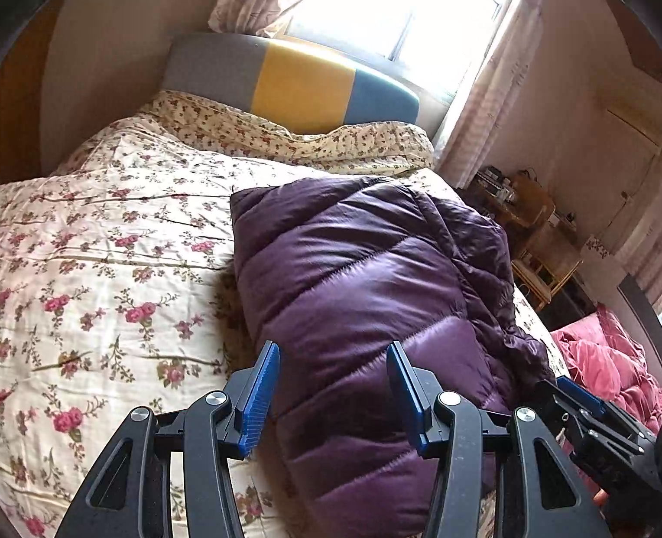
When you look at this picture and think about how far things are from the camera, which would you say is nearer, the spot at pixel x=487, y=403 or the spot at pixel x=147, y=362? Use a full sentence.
Measured from the camera, the closer of the spot at pixel x=487, y=403 and the spot at pixel x=147, y=362 is the spot at pixel x=487, y=403.
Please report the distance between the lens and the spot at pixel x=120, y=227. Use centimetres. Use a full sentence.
Relative to the camera, the spot at pixel x=120, y=227 sits at a depth of 25.8 cm.
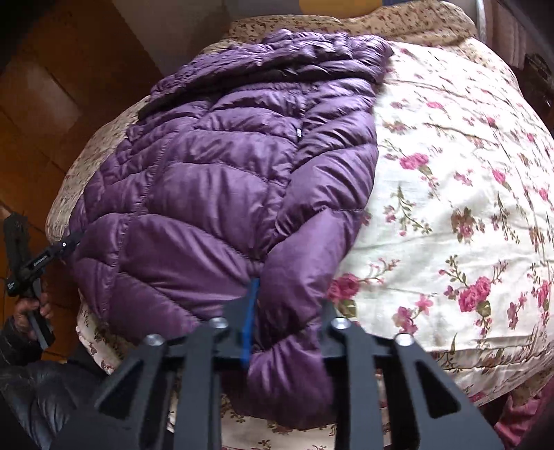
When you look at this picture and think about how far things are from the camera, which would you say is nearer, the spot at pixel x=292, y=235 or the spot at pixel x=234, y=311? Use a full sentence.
Measured from the camera, the closer of the spot at pixel x=292, y=235 and the spot at pixel x=234, y=311 is the spot at pixel x=234, y=311.
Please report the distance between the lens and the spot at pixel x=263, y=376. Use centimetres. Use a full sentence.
Relative to the camera, the spot at pixel x=263, y=376 sits at a depth of 7.0 cm.
